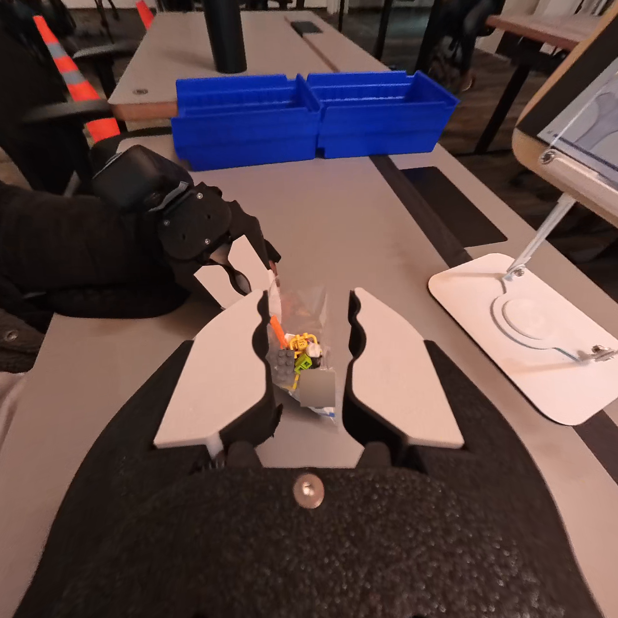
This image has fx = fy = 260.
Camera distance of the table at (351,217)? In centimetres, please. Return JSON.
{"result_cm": 46.9}
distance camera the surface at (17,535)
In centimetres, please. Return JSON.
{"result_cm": 21.4}
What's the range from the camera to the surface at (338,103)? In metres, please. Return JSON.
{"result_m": 0.660}
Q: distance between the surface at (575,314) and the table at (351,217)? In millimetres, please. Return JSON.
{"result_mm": 353}
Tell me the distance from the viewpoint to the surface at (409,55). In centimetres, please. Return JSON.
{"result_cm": 370.3}
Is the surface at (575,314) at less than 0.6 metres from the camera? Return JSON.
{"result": true}
